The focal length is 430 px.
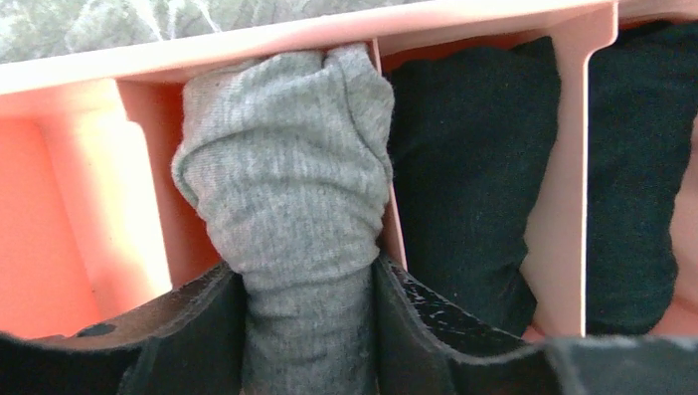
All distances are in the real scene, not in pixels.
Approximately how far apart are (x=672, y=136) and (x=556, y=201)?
0.140ft

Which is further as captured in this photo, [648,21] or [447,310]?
[648,21]

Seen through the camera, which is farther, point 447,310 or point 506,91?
point 506,91

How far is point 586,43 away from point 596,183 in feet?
0.155

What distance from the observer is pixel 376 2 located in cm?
17.0

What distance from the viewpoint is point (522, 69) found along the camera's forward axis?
4.73 inches

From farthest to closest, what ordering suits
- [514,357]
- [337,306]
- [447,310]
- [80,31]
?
[80,31], [337,306], [447,310], [514,357]

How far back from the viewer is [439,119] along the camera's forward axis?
4.94 inches

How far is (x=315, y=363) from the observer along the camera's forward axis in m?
0.112

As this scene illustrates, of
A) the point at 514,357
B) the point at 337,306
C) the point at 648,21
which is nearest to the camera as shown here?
the point at 514,357

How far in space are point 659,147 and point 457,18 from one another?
88 millimetres

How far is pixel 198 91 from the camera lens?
0.104m

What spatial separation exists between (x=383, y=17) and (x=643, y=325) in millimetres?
138

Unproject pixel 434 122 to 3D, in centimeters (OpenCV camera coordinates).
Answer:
(2.4, -2.2, 12.6)

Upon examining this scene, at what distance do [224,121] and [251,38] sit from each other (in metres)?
0.019

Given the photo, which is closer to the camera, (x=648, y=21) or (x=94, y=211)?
(x=648, y=21)

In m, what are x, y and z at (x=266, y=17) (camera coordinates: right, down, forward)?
(-0.032, -0.070, 0.165)

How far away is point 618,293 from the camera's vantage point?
0.483ft

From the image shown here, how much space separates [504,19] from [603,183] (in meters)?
0.069

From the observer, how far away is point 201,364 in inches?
3.28

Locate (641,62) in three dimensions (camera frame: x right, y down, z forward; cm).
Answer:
(8.7, -4.0, 13.1)

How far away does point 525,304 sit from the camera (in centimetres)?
14.7

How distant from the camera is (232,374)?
11.1cm
